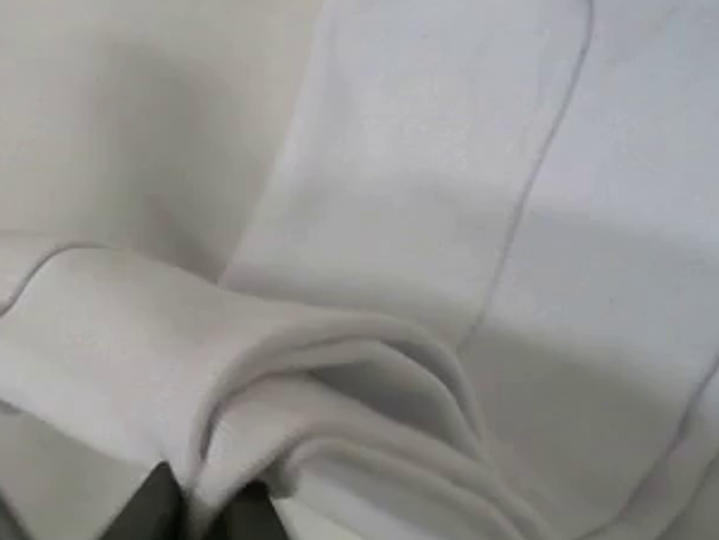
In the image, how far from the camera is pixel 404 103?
0.29 m

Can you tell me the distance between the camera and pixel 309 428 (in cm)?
13.8

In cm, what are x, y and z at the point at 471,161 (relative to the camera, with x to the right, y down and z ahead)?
(3.1, -3.0, 27.3)

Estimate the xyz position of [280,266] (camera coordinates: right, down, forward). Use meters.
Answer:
(-0.030, -0.001, 0.349)

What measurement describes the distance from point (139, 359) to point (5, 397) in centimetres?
4.8

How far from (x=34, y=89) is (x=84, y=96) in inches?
2.62

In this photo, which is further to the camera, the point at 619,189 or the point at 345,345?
the point at 619,189

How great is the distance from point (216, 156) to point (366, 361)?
0.23 meters

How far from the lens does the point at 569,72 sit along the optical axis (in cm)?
24.6

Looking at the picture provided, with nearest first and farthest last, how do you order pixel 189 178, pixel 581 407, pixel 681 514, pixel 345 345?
pixel 345 345 < pixel 681 514 < pixel 581 407 < pixel 189 178

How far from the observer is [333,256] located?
1.066 feet

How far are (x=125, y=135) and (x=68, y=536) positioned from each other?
353mm

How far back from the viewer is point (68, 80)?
478mm

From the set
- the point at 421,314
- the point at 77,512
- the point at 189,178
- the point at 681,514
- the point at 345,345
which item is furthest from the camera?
the point at 189,178

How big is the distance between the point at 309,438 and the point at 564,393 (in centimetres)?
13.2

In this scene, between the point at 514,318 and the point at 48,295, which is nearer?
the point at 48,295

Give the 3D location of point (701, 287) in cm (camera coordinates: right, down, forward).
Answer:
(7.7, 0.5, 22.3)

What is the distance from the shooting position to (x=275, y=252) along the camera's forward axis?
0.35 m

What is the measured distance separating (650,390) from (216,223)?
0.663 feet

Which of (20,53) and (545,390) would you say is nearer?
(545,390)

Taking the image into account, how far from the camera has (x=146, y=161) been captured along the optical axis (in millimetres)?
423

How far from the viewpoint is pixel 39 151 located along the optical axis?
0.52 meters

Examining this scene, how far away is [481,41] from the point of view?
26.6cm
